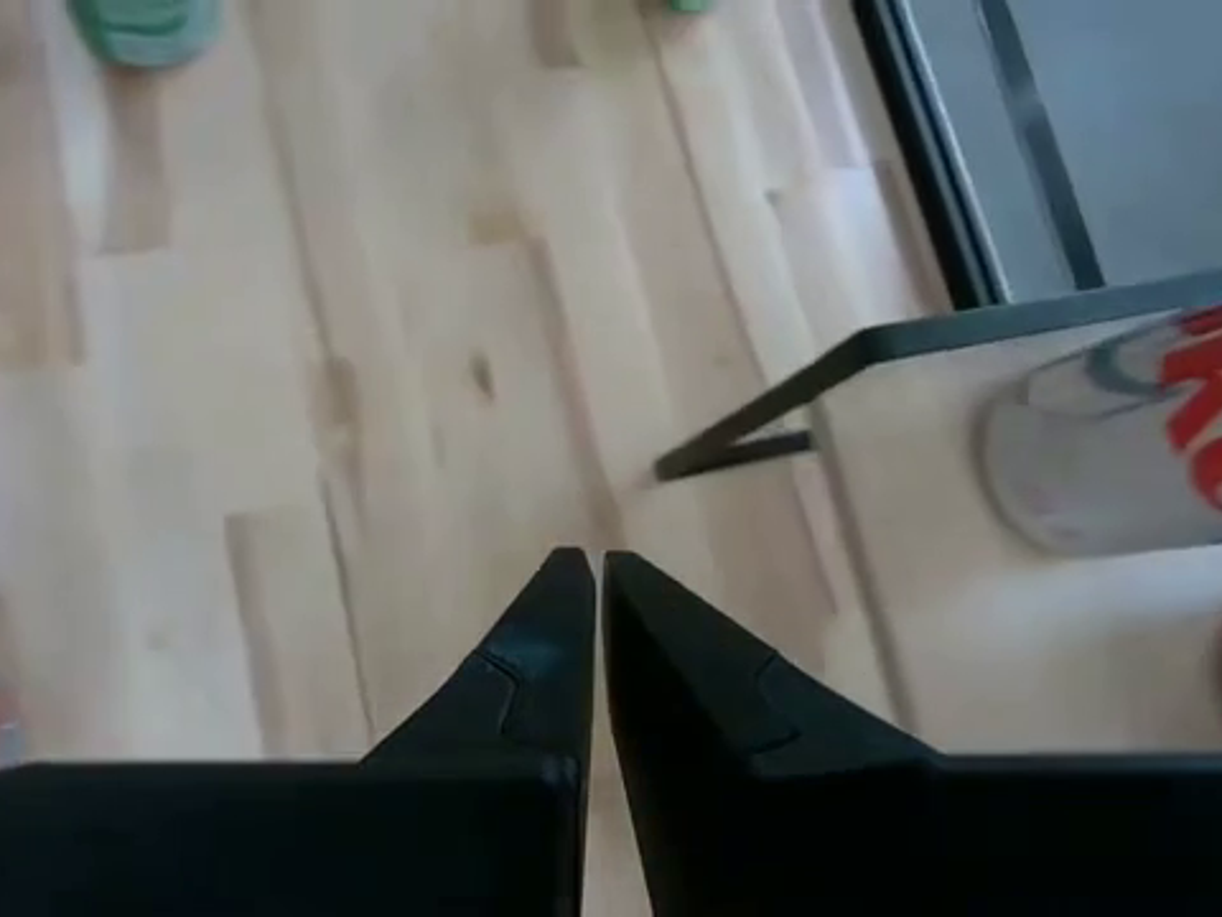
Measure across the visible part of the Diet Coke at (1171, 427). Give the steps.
Actual span ≈ 6.3 cm
Edge pixels: (1160, 321), (1185, 546)
Span in pixels = √((1185 − 1160)² + (546 − 321)²) = 226 px
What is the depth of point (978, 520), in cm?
27.1
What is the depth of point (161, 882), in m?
0.04
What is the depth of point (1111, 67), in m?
1.72
